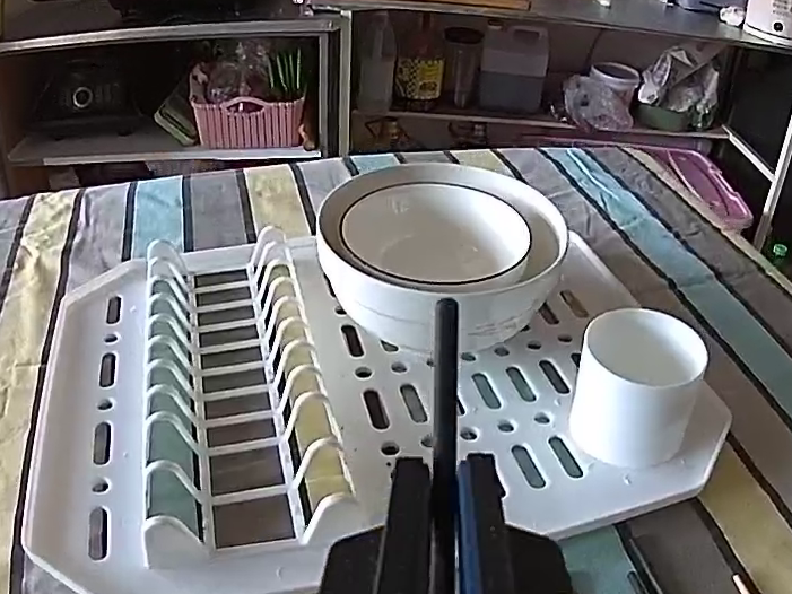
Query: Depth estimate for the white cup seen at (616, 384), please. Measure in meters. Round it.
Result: 0.34 m
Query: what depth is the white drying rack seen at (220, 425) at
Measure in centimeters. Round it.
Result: 37 cm
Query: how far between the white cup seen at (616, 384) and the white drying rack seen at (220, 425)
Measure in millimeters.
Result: 215 mm
